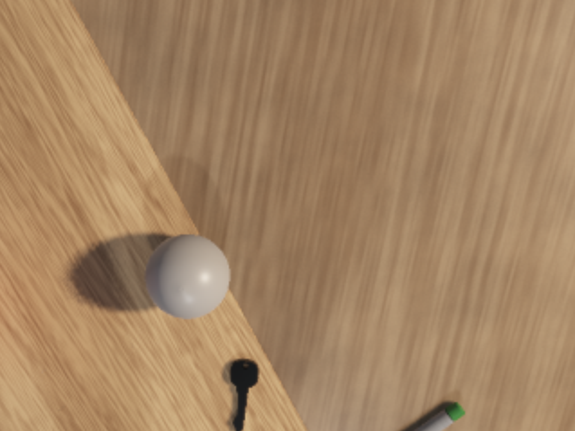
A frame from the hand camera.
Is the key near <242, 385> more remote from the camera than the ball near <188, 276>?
yes
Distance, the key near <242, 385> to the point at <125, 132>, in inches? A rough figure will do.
7in
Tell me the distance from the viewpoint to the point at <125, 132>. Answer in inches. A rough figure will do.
15in
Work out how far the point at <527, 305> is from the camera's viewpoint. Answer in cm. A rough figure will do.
41cm
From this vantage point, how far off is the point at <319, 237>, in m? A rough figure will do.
0.40m
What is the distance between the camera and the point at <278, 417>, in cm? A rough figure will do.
42cm
